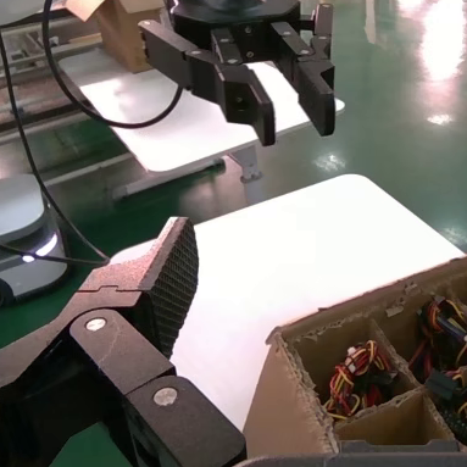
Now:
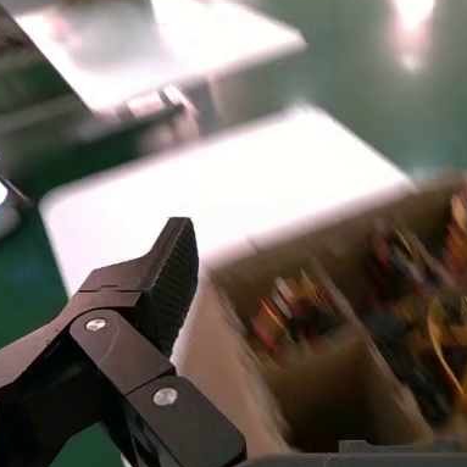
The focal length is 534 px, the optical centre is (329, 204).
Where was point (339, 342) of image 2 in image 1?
[398, 397]
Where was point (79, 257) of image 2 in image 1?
hidden
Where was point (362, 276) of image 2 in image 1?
[418, 342]
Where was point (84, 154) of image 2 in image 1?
[130, 207]
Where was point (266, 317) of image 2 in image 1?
[340, 380]
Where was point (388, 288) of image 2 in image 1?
[443, 355]
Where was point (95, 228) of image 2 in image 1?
hidden
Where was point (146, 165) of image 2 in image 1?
[201, 224]
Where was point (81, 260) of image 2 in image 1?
hidden
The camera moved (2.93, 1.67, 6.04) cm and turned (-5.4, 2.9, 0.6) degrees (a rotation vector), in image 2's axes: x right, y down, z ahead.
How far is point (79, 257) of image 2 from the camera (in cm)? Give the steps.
In image 1: hidden, so can't triangulate
Depth by eye ≈ 79.3 cm
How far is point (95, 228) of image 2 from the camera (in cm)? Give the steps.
In image 1: hidden, so can't triangulate
Depth by eye ≈ 84.8 cm
